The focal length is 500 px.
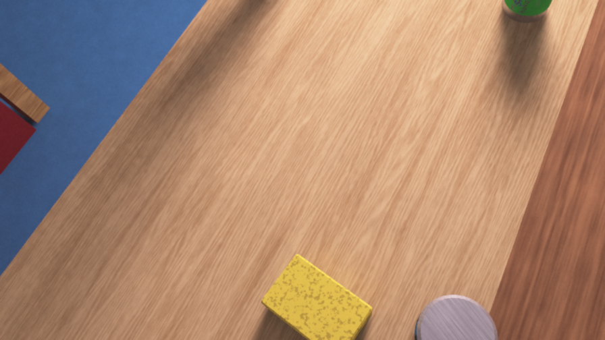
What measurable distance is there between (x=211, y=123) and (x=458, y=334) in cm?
42.8

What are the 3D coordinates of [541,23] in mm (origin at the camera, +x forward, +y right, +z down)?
(725, 347, -213)

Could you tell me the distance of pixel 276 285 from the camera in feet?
1.90

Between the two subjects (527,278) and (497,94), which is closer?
(527,278)

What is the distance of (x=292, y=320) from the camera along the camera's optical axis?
559 millimetres

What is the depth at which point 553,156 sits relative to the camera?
0.64m

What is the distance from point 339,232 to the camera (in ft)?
2.08

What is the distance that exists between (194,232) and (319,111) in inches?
9.43

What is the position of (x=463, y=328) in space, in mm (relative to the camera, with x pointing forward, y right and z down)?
(537, 173, 170)

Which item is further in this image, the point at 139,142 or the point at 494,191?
the point at 139,142

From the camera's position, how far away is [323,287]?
22.47 inches

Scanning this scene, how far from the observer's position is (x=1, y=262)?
1.70 metres

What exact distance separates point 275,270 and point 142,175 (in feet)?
0.78

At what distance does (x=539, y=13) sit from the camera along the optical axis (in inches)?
28.05

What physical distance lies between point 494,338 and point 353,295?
155 millimetres

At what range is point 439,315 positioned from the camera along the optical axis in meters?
0.55

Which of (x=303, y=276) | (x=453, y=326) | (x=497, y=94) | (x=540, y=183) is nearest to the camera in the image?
(x=453, y=326)
